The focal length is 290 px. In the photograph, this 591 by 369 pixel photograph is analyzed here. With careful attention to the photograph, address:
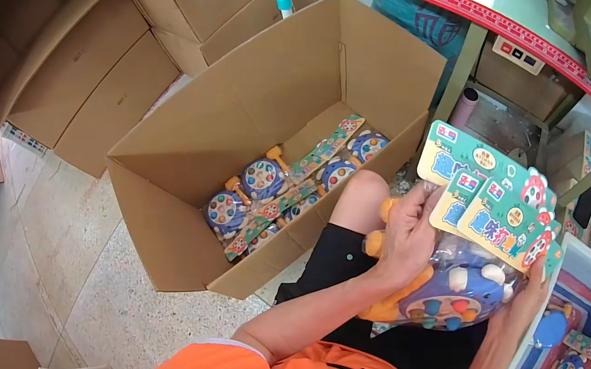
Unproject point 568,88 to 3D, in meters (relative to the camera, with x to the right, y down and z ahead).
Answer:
(1.051, -0.356, 0.666)

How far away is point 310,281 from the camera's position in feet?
1.733

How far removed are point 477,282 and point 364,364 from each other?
234 mm

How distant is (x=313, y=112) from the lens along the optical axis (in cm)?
109.2

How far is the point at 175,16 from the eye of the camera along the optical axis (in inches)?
32.34

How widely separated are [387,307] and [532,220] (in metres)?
0.227

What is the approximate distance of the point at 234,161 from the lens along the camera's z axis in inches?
39.90

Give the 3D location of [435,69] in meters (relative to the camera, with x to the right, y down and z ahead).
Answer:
(0.317, -0.261, 0.555)

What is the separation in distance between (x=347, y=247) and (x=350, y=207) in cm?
7.3

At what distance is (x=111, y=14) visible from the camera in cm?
82.1

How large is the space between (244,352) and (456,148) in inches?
12.89

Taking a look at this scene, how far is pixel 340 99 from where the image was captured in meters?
1.130

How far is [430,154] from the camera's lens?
10.70 inches

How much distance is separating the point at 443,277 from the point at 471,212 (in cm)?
11.8

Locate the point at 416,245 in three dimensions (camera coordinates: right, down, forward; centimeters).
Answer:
(12.2, 6.4, 26.8)

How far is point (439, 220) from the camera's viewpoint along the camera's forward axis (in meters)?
0.263

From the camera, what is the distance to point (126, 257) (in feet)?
3.618
